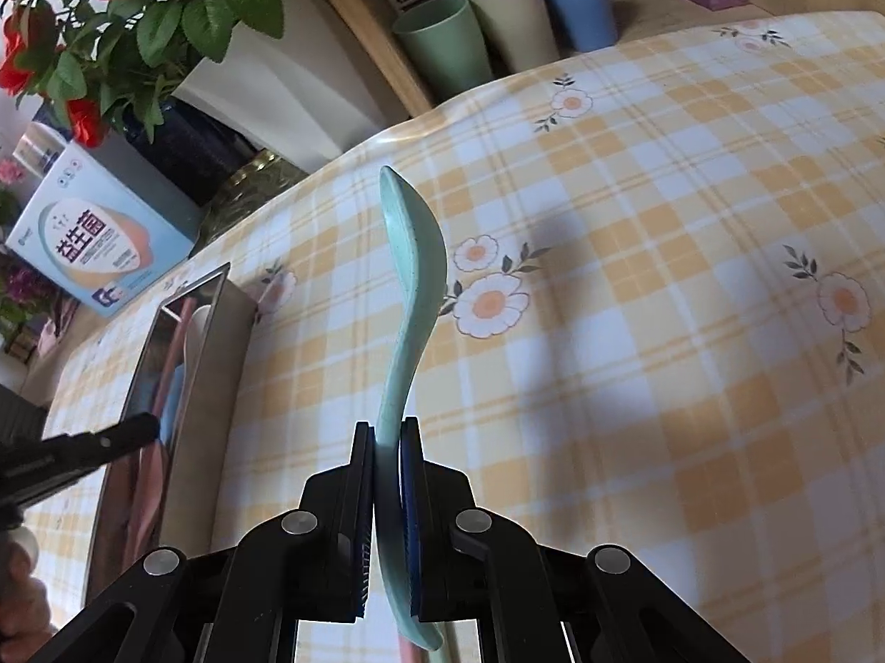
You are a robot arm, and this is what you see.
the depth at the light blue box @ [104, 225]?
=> 20.0 in.
